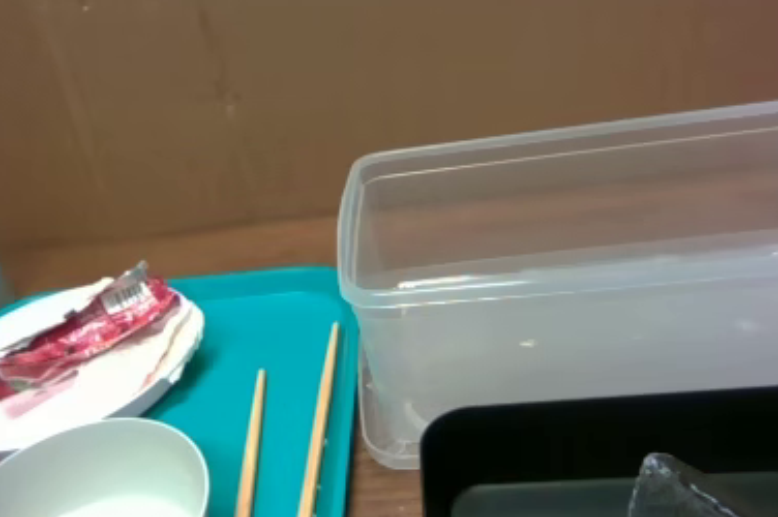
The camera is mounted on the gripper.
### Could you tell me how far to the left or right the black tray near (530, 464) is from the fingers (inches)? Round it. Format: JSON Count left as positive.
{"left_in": -4}

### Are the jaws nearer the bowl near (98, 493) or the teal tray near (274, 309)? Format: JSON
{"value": "bowl"}

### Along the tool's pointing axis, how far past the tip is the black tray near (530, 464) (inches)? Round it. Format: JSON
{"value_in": 7}

